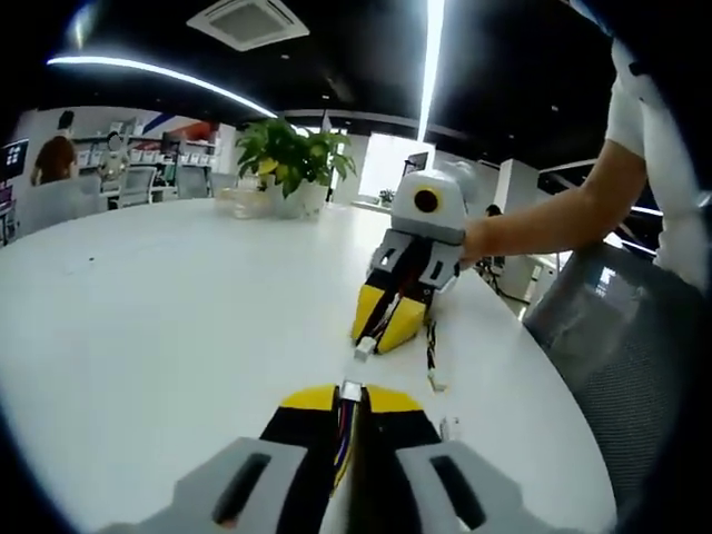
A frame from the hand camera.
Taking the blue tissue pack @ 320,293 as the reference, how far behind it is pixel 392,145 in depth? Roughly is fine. not visible
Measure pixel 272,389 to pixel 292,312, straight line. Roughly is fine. 91 mm
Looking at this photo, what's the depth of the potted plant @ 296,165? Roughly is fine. 591 mm
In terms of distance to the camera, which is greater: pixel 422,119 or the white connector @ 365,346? pixel 422,119
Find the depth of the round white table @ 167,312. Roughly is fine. 148 mm
